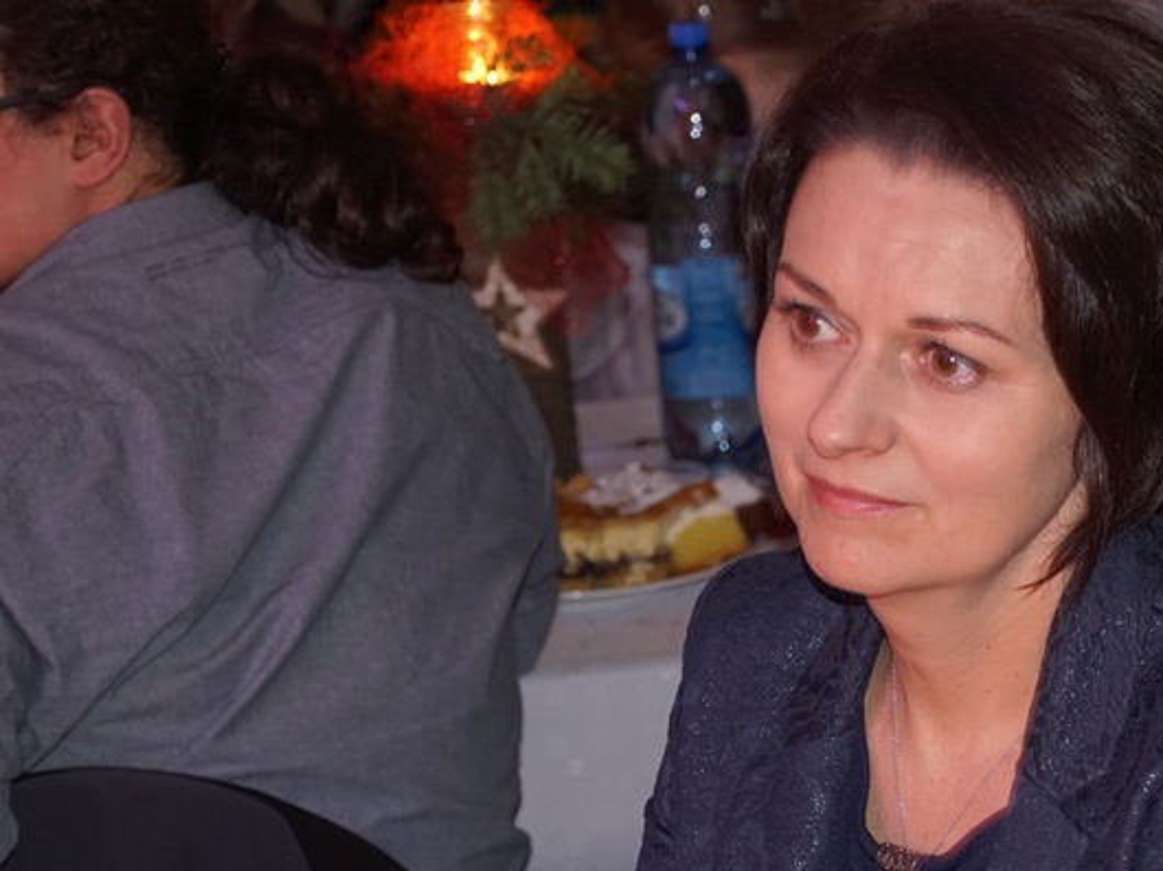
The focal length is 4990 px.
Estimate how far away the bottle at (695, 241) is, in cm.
374.0
